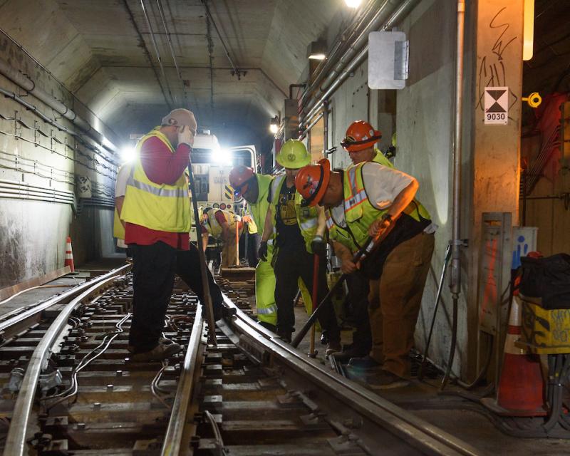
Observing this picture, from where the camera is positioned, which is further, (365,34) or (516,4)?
(365,34)

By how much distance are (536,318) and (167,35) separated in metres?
11.7

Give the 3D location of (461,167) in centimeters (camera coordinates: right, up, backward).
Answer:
(133, 46, -425)

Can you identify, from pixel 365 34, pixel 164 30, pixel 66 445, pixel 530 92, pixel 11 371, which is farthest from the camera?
pixel 164 30

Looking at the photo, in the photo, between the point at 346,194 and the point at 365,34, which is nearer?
the point at 346,194

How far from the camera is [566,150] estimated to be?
285 inches

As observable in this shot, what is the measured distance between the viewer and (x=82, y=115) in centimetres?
1655

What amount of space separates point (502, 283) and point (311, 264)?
6.72 ft

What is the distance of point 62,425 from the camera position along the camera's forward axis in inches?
108

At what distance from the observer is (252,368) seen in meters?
4.02

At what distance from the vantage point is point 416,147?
5.29m

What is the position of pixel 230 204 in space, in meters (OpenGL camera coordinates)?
(-1.50, 0.64, -15.47)

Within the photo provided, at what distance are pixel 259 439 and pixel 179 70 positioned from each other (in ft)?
48.2

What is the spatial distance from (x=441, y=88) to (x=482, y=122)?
68cm

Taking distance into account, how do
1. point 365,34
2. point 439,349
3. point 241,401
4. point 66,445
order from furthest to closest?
point 365,34, point 439,349, point 241,401, point 66,445

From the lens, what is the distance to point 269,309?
5688 millimetres

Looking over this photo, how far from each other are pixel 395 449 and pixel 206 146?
13927 mm

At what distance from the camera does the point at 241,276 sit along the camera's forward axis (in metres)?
10.8

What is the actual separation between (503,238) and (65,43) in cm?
1135

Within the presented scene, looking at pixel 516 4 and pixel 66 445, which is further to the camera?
pixel 516 4

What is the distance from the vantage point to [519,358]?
3.35 m

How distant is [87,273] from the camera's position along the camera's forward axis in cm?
1362

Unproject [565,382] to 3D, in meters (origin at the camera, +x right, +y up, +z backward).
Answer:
(1.63, -0.90, -3.28)
